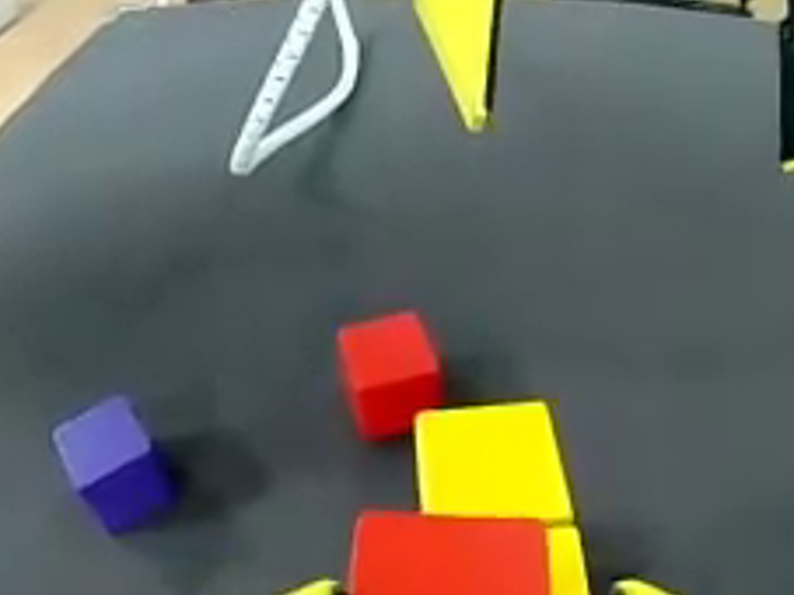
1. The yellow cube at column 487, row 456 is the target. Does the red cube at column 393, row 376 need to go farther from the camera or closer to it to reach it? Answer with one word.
Closer
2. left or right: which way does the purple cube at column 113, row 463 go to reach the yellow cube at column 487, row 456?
Right
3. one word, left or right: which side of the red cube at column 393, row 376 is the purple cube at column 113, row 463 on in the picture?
Left
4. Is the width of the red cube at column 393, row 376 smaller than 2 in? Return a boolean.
True
